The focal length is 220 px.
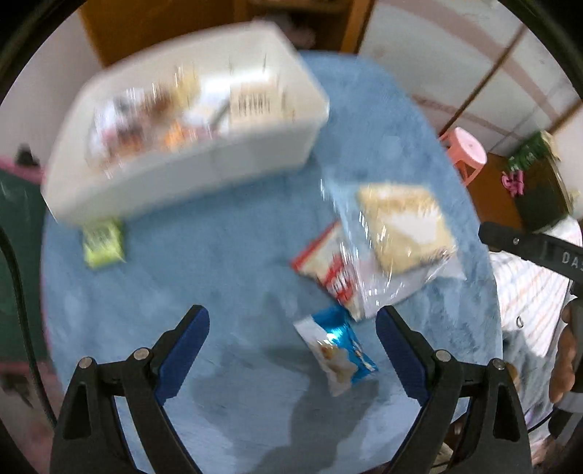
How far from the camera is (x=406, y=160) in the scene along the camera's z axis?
295 millimetres

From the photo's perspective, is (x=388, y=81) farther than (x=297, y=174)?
Yes

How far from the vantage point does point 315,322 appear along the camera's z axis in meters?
0.20

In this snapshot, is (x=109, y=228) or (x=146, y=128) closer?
(x=109, y=228)

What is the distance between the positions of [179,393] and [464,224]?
448 mm

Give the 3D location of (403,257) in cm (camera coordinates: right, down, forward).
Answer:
(12.0, 1.0, 21.4)

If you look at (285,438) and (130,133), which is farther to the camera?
(130,133)

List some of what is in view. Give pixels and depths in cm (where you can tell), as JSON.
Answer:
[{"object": "green packet", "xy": [104, 244], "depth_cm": 19.1}, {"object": "red-and-white packet", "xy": [328, 266], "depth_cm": 21.4}, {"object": "pink stool", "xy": [466, 150]}, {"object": "white bin", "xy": [204, 160], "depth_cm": 16.6}, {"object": "small blue packet", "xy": [339, 350], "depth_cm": 20.0}]

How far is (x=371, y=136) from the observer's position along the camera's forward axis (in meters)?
0.30

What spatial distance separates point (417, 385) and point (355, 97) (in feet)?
1.38

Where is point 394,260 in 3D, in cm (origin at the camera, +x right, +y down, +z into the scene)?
(10.8, 1.3, 21.2)

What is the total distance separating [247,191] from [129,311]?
19.0cm

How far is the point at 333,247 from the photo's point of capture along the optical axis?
221 millimetres

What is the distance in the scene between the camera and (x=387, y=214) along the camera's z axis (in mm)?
230

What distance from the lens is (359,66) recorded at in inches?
14.82

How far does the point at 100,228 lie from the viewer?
193 mm

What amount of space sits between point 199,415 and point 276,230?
21.8 cm

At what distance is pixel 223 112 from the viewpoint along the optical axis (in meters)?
0.28
